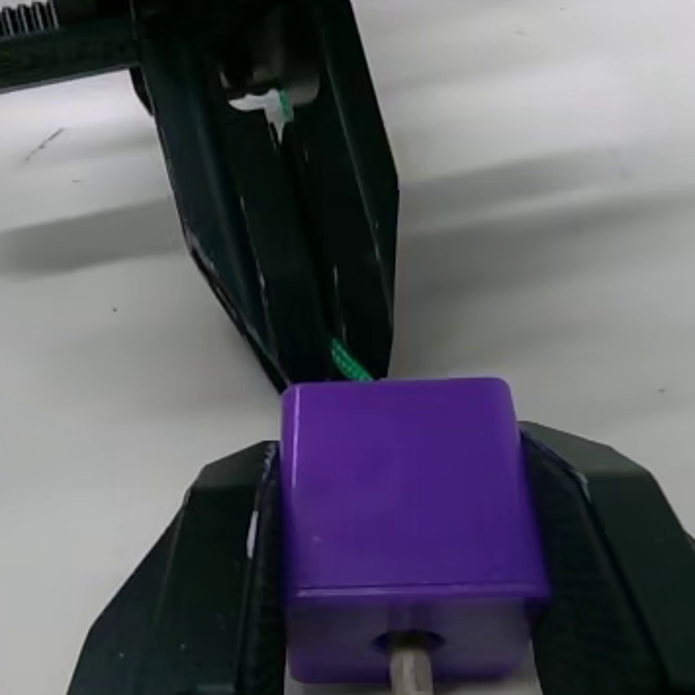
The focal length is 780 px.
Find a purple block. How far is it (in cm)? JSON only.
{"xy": [412, 535], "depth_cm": 8.2}
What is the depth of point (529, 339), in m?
0.13
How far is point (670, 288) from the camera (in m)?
0.14
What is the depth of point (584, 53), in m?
0.18
